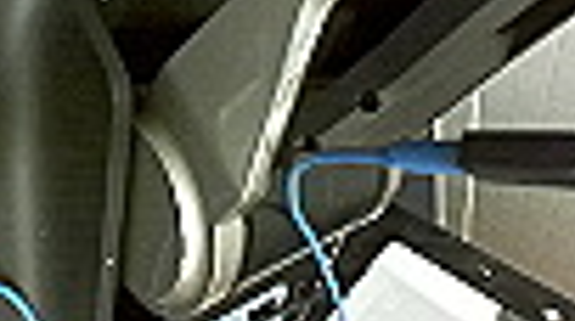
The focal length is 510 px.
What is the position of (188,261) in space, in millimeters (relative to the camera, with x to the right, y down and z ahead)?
(-47, 48, 236)

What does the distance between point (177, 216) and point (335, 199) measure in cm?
10.7

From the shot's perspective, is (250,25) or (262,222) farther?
(262,222)

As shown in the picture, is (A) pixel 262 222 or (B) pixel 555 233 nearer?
(A) pixel 262 222

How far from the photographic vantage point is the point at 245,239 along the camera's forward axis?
25.0cm

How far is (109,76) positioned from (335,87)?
100 millimetres

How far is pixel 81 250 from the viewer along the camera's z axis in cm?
25.7

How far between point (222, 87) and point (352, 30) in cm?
5.8

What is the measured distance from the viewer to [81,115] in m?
0.228

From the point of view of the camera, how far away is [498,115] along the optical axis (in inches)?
55.83

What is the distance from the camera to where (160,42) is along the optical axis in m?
0.318

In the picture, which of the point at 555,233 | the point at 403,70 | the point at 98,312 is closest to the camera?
the point at 403,70

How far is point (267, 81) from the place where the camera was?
0.666 feet

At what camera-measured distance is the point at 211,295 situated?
0.809 ft

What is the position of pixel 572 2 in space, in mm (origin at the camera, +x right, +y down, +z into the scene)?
(125, -70, 245)

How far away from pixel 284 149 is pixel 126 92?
77 millimetres

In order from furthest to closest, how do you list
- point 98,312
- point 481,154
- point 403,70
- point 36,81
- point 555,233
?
point 555,233 > point 98,312 > point 36,81 > point 403,70 > point 481,154

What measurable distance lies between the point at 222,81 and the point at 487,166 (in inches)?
4.62

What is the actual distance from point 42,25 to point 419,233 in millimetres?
924

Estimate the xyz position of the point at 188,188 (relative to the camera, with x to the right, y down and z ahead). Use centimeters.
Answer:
(-4.6, 1.3, 23.0)

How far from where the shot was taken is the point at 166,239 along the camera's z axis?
0.241 m

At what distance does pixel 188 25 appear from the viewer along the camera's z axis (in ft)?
1.091

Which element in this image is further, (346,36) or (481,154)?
(346,36)
